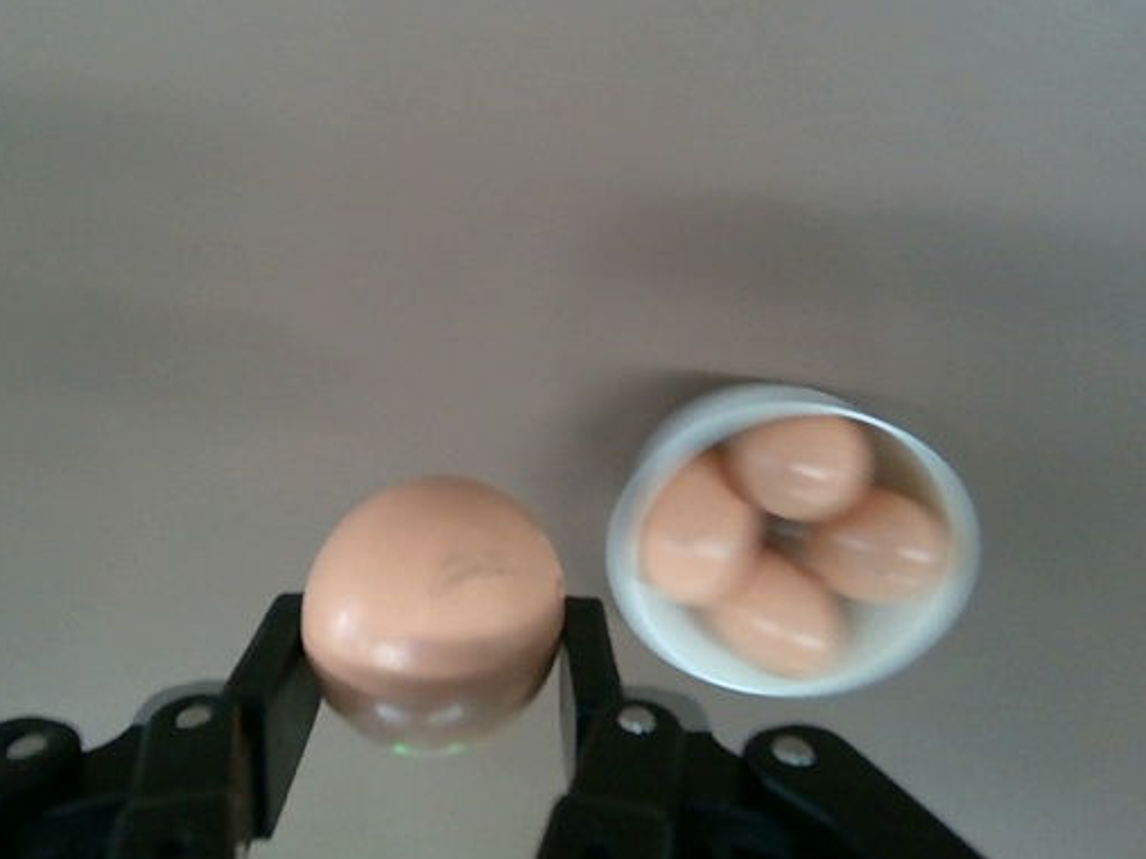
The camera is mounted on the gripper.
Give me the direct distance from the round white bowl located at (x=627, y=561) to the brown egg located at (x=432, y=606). approx. 21.2 cm
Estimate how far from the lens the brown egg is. approx. 13.4 cm
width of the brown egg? approx. 4.3 cm
